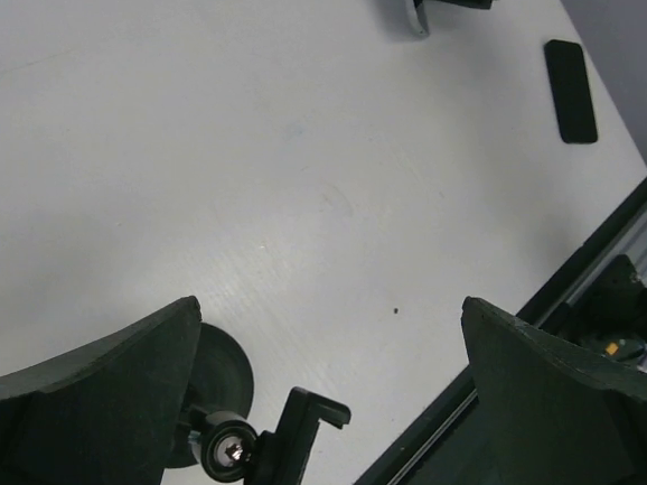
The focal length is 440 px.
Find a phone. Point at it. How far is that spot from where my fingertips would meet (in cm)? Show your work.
Where the fingertips would meet: at (329, 307), depth ≈ 14.9 cm
Phone: at (564, 62), depth ≈ 60.6 cm
Ahead = object depth - fingertip depth = 60.6 - 14.9 = 45.7 cm
Right of the fingertips ≈ 32.2 cm
Down from the fingertips ≈ -28.8 cm
Straight-line distance = √(ahead² + right² + down²) = √(45.7² + 32.2² + (-28.8)²) = 62.9 cm
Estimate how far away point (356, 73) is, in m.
0.462
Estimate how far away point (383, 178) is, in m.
0.459
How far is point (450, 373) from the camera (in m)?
0.463
